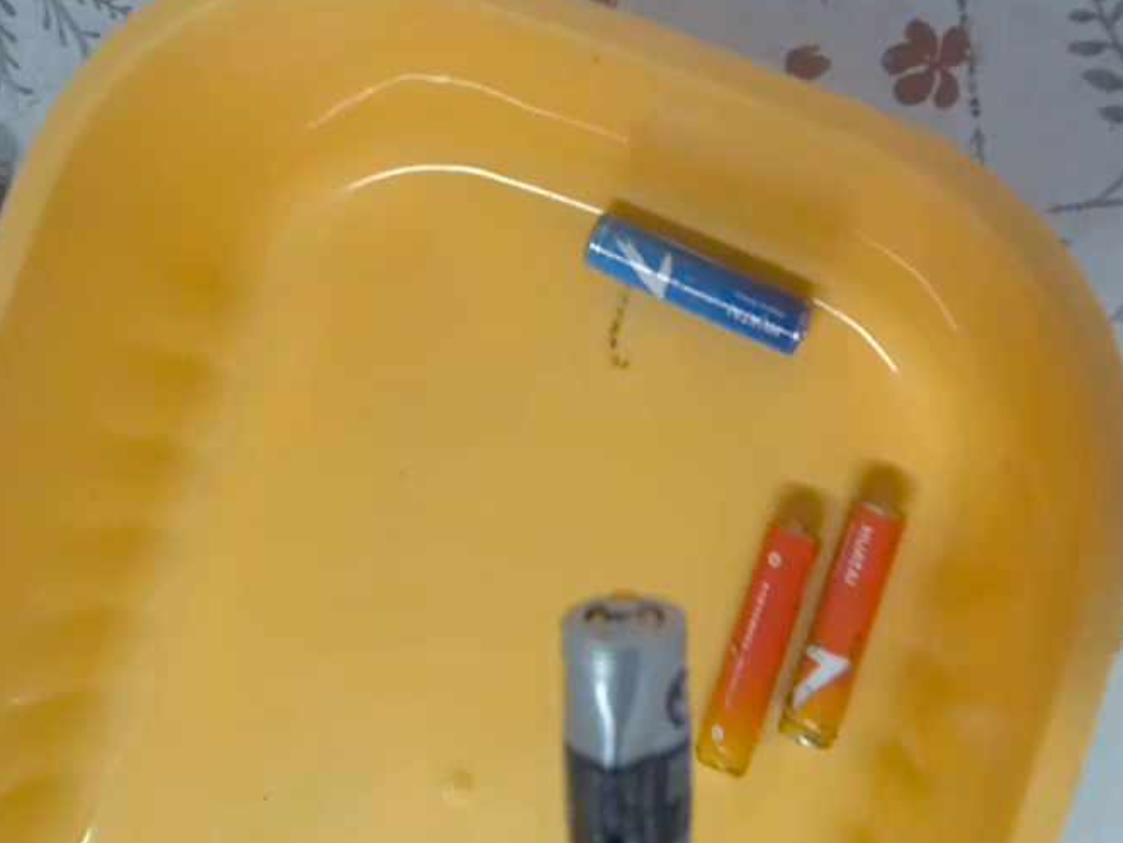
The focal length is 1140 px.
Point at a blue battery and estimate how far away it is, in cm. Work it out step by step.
Location: (649, 262)
Endpoints: (589, 236), (804, 331)
Apparent size = √((804 − 589)² + (331 − 236)²) = 235 px
Actual size ≈ 4.4 cm
Distance from the camera = focal length × actual size ÷ apparent size = 1140 × 4.4 ÷ 235 = 21.3 cm
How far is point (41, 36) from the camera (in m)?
0.24
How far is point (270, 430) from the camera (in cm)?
22.6
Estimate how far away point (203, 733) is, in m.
0.22
